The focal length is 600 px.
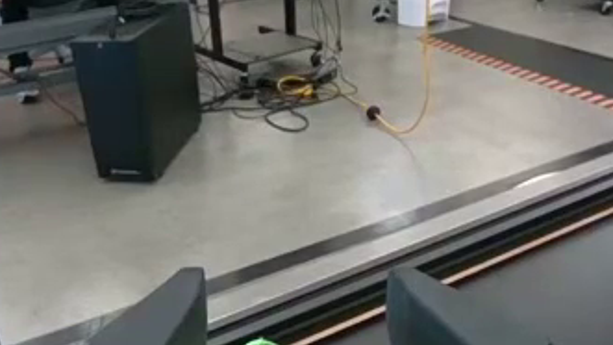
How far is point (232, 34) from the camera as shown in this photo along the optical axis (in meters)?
3.161

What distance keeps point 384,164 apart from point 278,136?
462 millimetres

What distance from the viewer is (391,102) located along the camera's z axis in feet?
8.647

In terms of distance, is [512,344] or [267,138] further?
[267,138]

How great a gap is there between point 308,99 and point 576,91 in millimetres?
1126

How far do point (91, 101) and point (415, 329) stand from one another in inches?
78.19

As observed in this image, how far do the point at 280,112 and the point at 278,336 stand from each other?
2.305 meters

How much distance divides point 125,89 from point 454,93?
1461mm

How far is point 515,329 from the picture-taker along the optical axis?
8.1cm

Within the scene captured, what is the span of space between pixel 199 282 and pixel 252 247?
5.444 feet

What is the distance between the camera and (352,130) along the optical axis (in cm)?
240.5

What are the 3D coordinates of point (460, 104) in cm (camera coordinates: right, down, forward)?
(63.1, -27.9, 258.4)

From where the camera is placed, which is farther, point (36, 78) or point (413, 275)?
point (36, 78)

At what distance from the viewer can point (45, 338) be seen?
55.92 inches

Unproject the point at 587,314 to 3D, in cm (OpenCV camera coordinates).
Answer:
(15.0, 7.7, 33.6)

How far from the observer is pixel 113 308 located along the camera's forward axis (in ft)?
4.960

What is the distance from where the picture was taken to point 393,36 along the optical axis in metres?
3.457

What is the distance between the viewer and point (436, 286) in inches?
3.76

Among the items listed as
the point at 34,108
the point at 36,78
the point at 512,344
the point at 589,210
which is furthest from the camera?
the point at 34,108

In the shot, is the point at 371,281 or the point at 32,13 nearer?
the point at 371,281

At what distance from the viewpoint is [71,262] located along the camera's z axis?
1.695 meters

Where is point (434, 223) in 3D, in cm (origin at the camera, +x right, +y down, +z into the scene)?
(37.2, 15.2, 181.8)

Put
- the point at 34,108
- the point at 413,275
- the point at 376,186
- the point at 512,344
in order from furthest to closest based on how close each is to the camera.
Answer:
1. the point at 34,108
2. the point at 376,186
3. the point at 413,275
4. the point at 512,344
